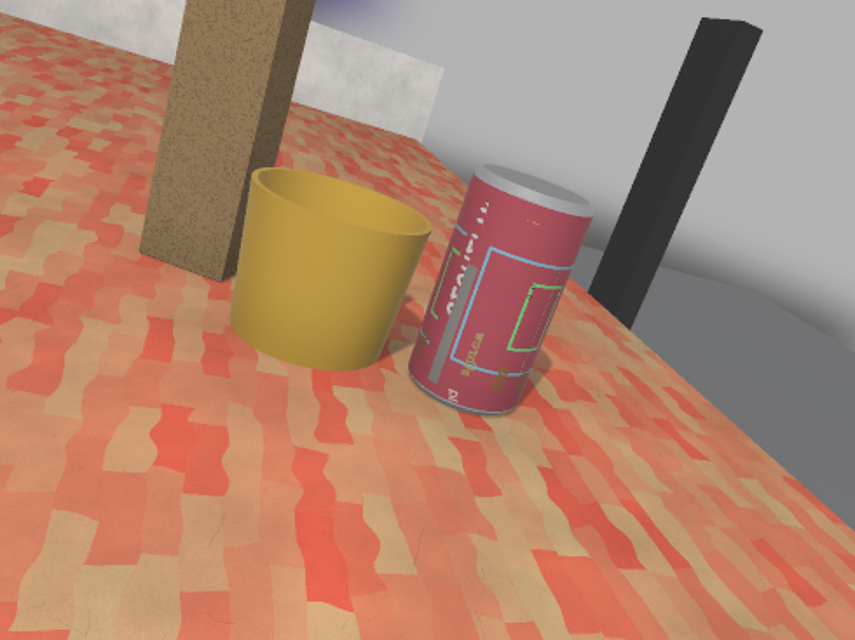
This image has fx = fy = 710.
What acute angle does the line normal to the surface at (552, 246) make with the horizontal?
0°
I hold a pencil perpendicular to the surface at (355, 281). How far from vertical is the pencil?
86°
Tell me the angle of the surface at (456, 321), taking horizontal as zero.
90°
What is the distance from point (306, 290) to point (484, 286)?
3.4 inches
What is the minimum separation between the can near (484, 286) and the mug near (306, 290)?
0.4 inches
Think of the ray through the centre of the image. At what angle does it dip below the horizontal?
20°
